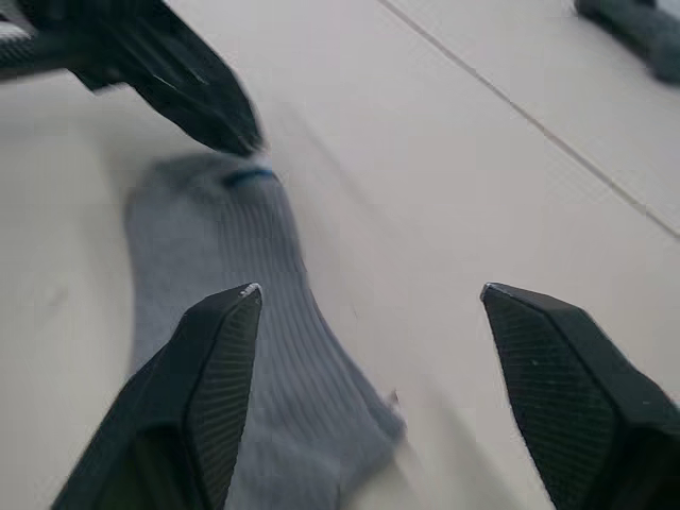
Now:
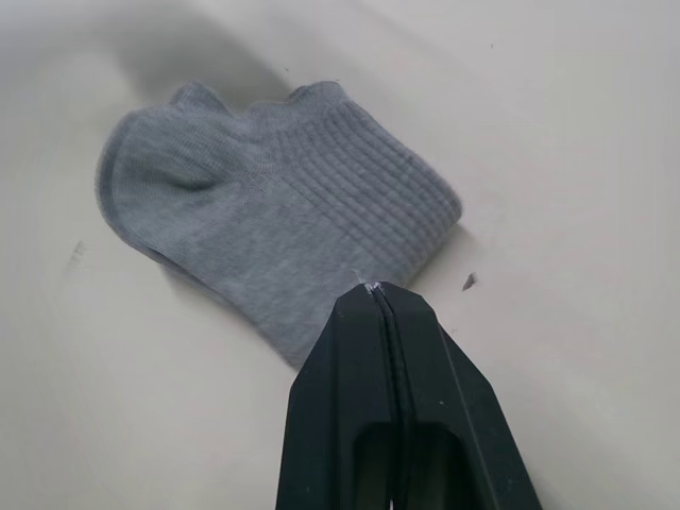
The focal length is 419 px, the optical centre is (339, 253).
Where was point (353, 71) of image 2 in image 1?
[329, 176]
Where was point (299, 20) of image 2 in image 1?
[293, 121]
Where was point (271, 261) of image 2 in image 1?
hidden
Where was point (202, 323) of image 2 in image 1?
hidden
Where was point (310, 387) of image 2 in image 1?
on the gripper
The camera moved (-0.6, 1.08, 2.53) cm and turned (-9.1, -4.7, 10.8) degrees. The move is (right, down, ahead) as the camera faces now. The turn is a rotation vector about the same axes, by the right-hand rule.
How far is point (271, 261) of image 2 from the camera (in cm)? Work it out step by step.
In image 1: hidden, so can't triangulate
Estimated depth: about 13.8 cm
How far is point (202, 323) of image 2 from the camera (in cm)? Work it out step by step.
In image 1: hidden, so can't triangulate
Estimated depth: about 15.4 cm
